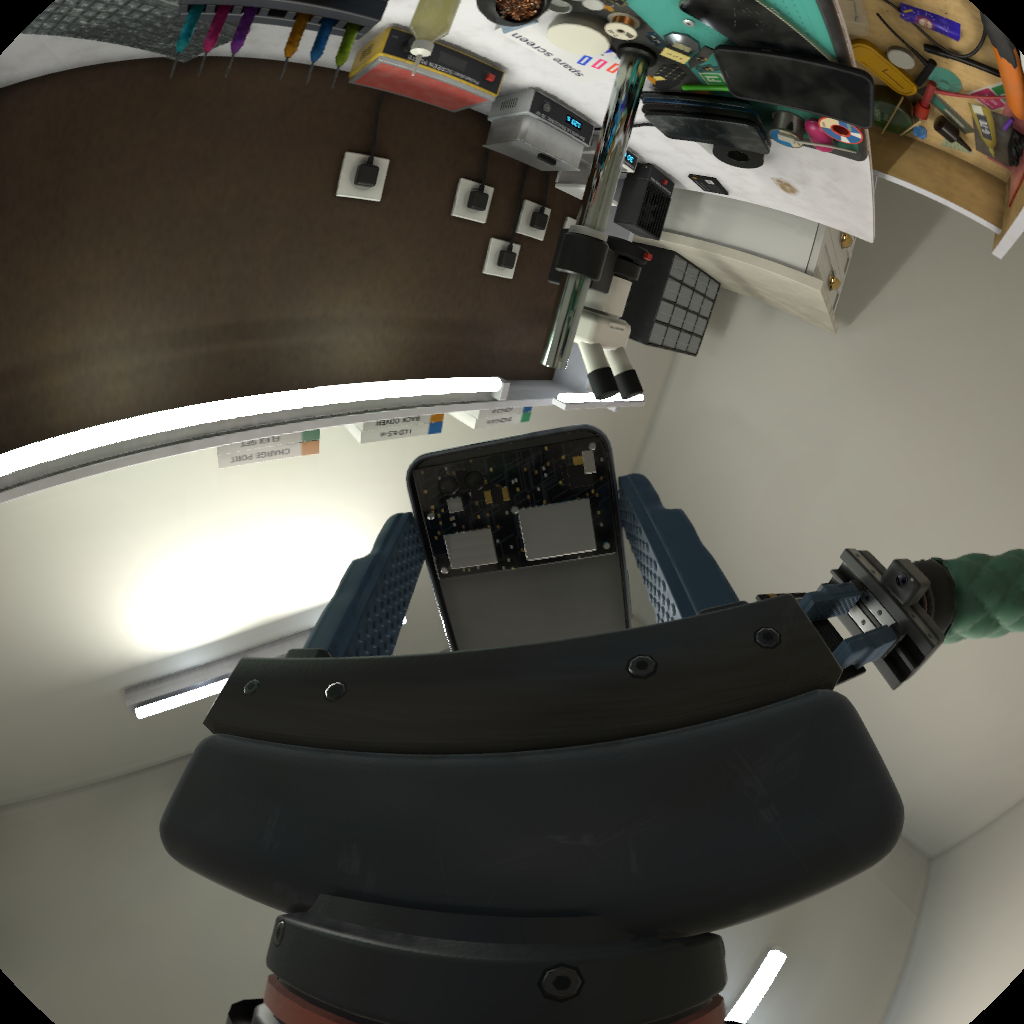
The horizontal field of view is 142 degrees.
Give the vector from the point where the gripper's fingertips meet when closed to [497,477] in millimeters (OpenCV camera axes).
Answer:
(-7, -14, -6)

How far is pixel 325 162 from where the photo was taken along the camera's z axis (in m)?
0.456

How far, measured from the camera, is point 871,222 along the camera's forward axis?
1.282ft

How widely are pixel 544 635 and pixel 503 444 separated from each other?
79mm

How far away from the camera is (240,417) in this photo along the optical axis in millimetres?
525

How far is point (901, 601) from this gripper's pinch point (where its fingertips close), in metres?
0.289

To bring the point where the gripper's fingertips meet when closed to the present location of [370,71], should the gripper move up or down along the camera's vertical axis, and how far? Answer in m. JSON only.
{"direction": "up", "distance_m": 0.582}

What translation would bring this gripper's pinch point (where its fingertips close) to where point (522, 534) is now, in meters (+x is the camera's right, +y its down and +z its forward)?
(0.002, 0.006, -0.002)

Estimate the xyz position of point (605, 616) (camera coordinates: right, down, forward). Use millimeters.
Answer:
(38, 42, 161)

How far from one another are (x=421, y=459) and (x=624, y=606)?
9.7 centimetres

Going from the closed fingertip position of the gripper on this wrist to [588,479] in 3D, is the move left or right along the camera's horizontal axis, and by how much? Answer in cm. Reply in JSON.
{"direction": "right", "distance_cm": 2.5}

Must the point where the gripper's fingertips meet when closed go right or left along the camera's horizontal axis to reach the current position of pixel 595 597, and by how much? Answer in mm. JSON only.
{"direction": "right", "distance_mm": 31}

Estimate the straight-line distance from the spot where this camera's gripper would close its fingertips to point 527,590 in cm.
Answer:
3.0

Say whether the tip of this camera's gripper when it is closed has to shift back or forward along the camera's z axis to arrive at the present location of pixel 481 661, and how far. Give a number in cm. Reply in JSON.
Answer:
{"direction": "back", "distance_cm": 8.9}

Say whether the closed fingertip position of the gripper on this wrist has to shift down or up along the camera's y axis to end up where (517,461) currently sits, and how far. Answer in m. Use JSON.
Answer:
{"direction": "up", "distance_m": 0.020}

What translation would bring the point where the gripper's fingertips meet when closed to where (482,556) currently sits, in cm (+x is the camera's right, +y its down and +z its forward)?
(-1.3, 1.5, 0.1)

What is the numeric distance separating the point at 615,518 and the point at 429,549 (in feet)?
0.235

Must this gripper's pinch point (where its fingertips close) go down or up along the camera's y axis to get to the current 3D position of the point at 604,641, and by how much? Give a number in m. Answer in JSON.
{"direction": "down", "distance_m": 0.019}

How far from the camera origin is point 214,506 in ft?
2.268

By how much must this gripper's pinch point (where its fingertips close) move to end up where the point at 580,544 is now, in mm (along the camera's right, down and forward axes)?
(23, 10, -3)
